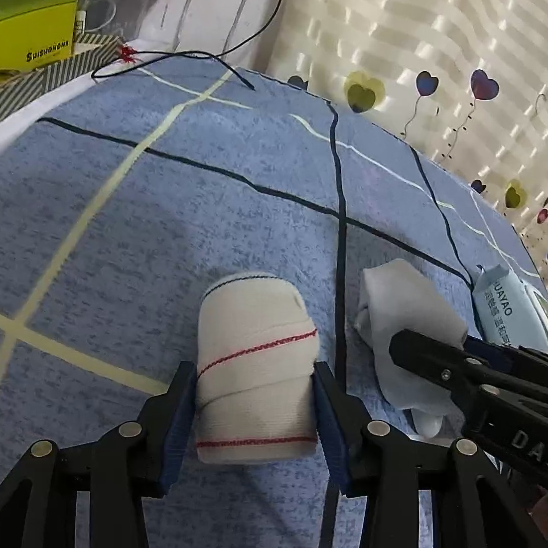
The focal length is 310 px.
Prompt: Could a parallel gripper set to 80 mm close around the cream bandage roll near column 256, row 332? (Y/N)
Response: Y

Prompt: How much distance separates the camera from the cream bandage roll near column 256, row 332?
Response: The cream bandage roll near column 256, row 332 appears at a camera distance of 104 mm.

